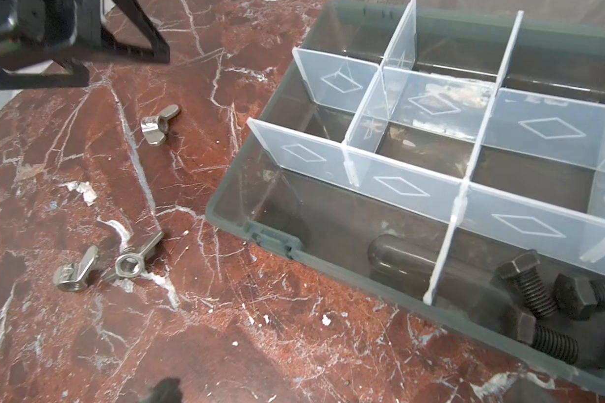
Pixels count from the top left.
Query: Once the photo is flipped top to bottom, which side of the frame holds the black bolt near (518, 271), right or left?
Result: right
Query: Gripper shoves the black bolt near (518, 271) sideways, camera view: which way does it go, left or right?
Result: right
